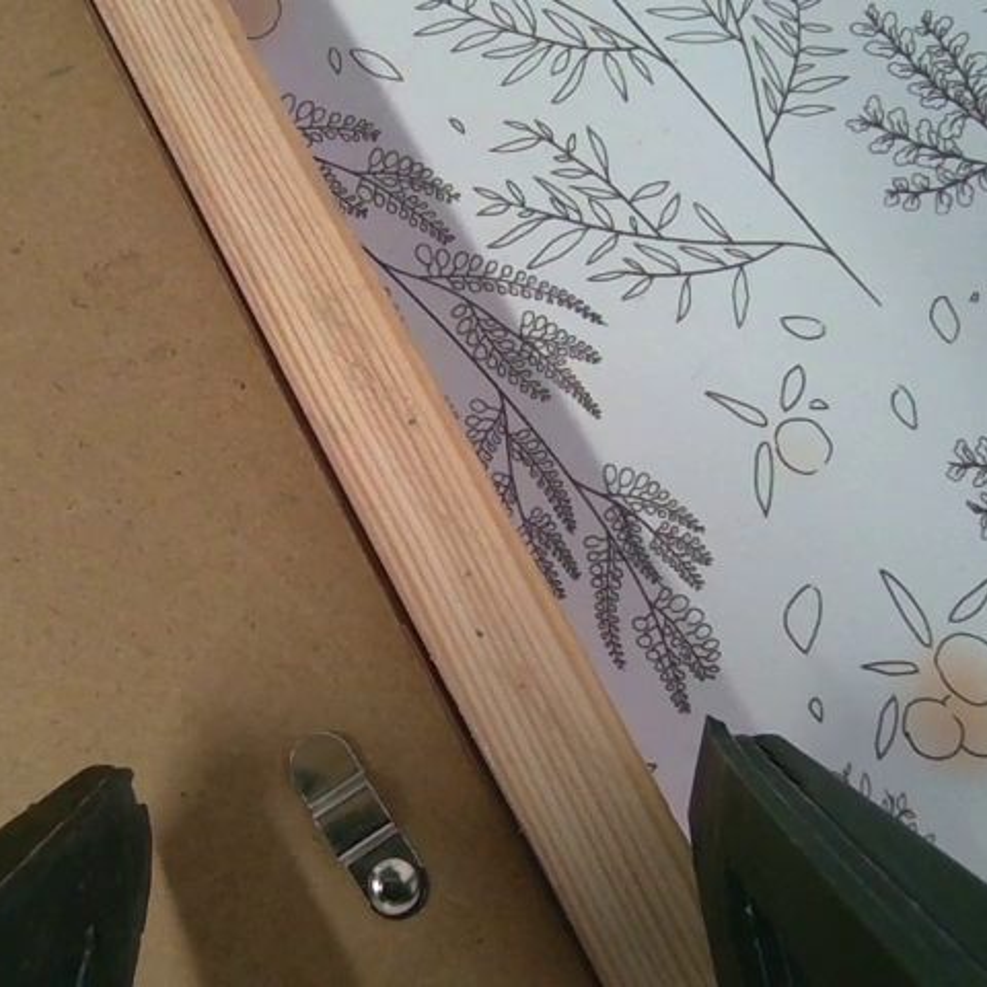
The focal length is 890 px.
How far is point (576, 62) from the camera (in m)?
0.136
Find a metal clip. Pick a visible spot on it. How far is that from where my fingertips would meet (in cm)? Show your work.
Where the fingertips would meet: pixel (416, 815), depth ≈ 9.5 cm
Metal clip: pixel (332, 782), depth ≈ 11.1 cm
Forward = object depth − fingertip depth = 11.1 − 9.5 = 1.6 cm
Right of the fingertips ≈ -1.0 cm
Down from the fingertips ≈ 0.1 cm
Distance = √(forward² + right² + down²) = √(1.6² + (-1.0)² + 0.1²) = 1.9 cm
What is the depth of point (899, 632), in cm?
11.9
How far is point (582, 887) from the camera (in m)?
0.098
